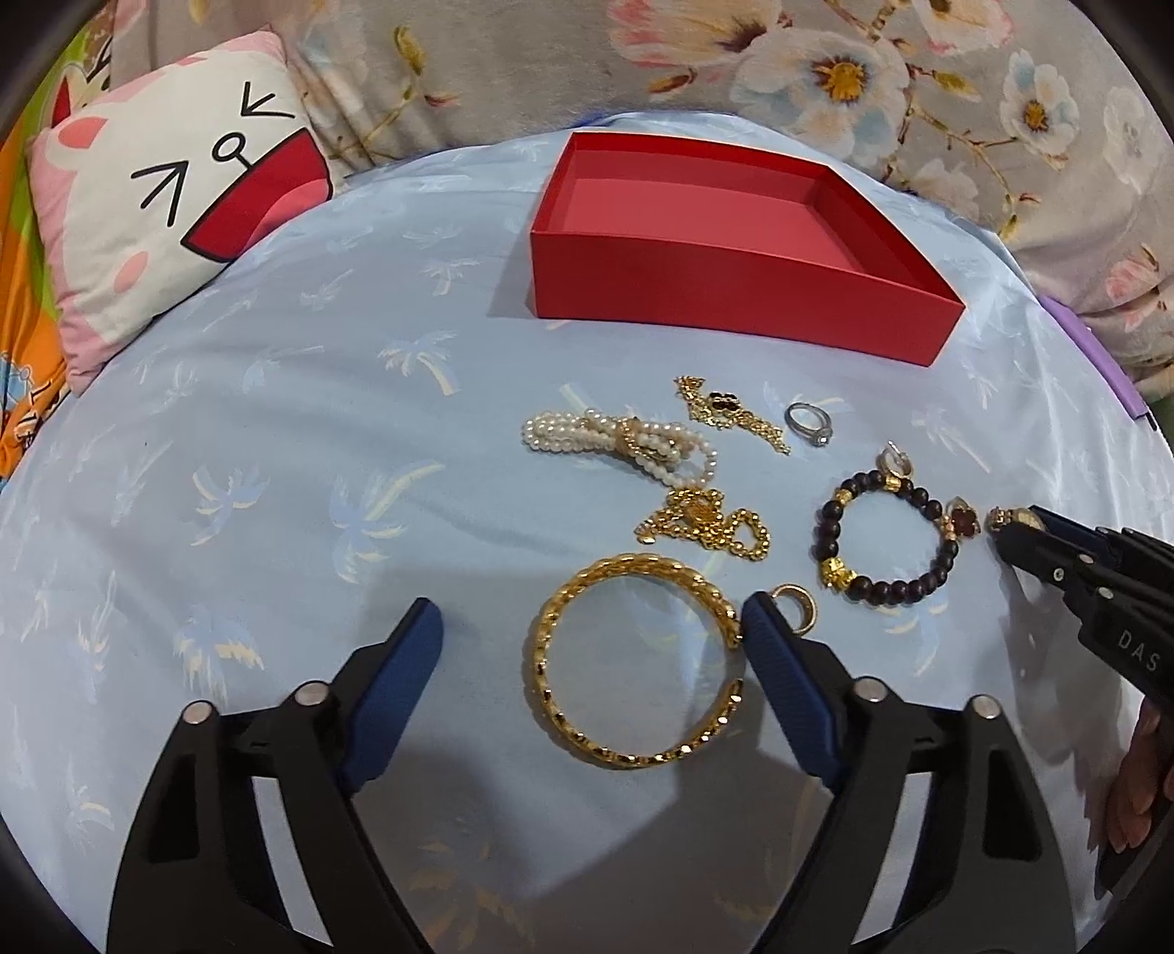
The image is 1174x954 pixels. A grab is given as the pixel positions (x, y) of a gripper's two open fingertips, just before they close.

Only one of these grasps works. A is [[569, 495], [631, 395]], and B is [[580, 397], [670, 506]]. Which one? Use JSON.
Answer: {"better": "A", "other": "slips"}

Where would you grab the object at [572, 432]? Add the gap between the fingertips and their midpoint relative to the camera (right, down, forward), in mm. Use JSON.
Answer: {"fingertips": [[600, 518], [637, 390]], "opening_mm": 62, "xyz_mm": [12, -11, 158]}

